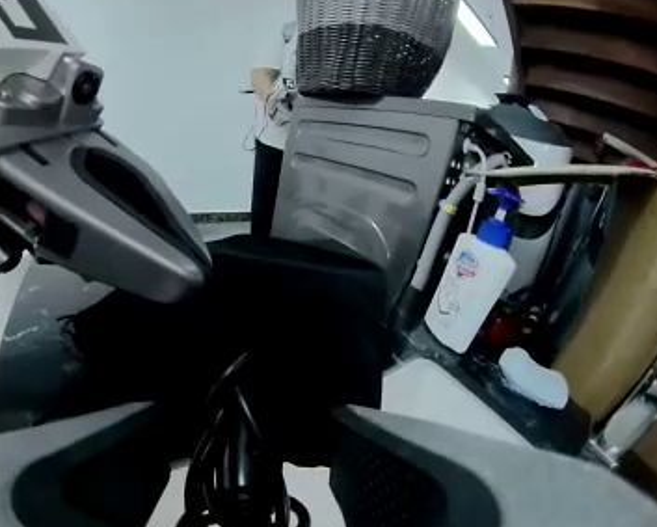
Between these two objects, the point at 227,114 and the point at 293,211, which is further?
the point at 227,114

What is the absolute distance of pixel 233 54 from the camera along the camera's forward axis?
5.269ft

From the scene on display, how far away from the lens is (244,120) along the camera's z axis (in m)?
1.872

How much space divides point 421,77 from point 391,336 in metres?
0.587

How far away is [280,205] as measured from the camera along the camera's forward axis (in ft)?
2.912

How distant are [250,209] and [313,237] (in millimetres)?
1607

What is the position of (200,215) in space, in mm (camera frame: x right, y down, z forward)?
(-952, -376, 1955)

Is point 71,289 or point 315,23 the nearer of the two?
point 71,289

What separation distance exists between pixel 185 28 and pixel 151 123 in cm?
66.8

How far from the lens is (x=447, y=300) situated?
31.4cm

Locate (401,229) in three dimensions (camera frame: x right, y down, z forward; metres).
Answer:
(0.148, -0.067, 0.587)

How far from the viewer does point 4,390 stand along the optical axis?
0.314 ft

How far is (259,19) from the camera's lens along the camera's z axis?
1.601 meters

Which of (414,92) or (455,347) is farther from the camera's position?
(414,92)

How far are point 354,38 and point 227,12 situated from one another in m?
1.663

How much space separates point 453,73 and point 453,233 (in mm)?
3020

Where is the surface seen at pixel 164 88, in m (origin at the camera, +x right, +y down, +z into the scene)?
(-0.969, -1.139, 1.414)

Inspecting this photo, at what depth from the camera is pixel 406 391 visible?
0.261 metres

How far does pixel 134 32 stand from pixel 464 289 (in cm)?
205.4

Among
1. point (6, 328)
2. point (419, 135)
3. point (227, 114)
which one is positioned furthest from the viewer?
point (227, 114)

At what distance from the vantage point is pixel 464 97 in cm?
288.0

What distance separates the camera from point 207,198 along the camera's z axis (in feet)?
6.387

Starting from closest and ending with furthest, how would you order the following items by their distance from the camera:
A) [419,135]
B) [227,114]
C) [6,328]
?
[6,328] < [419,135] < [227,114]
